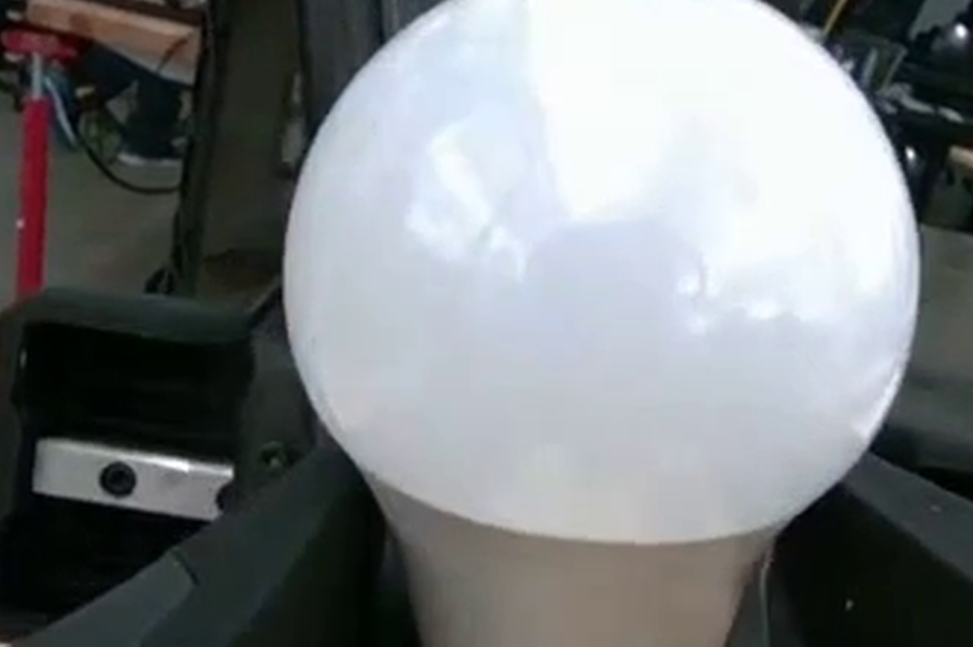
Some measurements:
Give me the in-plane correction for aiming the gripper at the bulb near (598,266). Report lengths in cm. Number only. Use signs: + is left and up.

(+0.5, +3.5)

